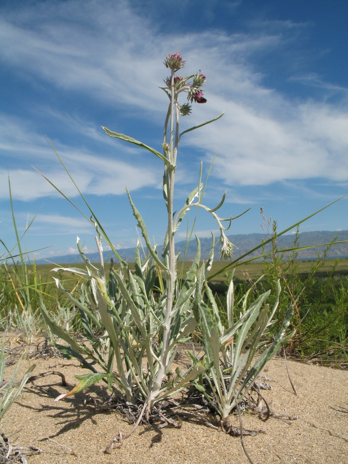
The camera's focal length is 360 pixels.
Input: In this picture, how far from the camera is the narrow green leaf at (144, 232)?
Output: The narrow green leaf at (144, 232) is at a depth of 43.9 centimetres.
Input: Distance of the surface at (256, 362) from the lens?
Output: The scene depth at the surface at (256, 362) is 45.5 centimetres.
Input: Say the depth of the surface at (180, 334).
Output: From where the picture was taken, the surface at (180, 334) is about 45.2 centimetres away.
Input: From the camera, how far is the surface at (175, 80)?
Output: The distance from the camera to the surface at (175, 80) comes out to 49.6 centimetres.
